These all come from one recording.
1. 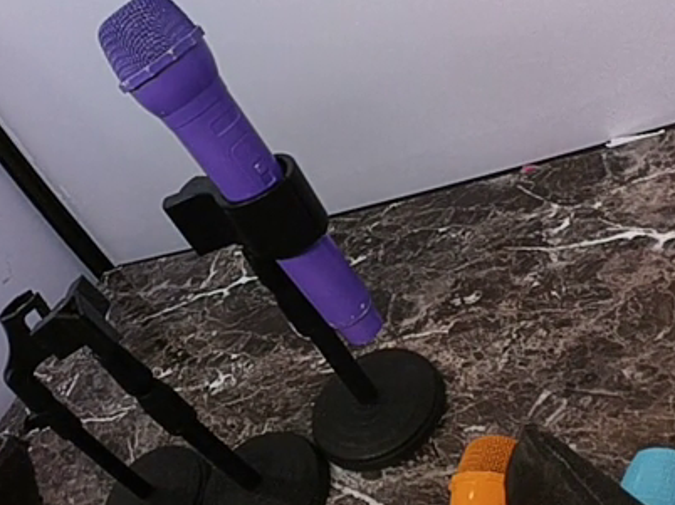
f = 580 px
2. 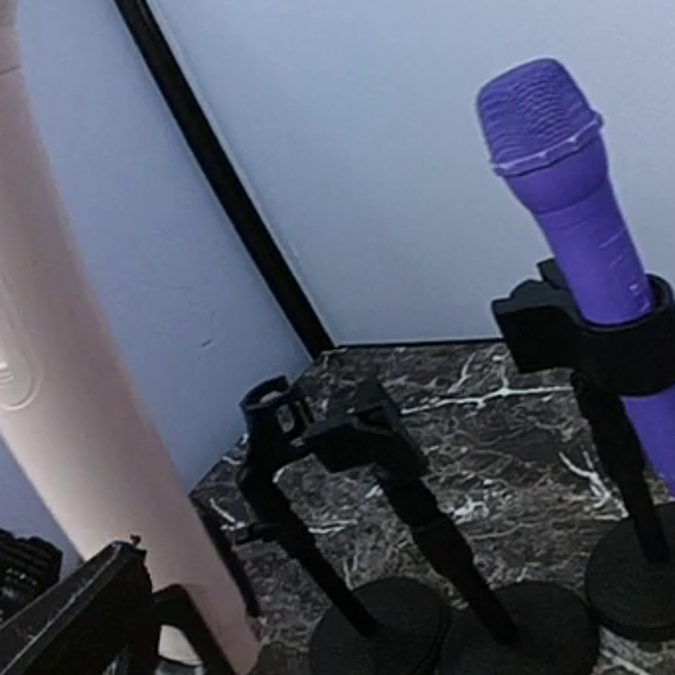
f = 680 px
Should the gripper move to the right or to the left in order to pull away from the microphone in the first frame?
right
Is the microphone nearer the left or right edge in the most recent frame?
right
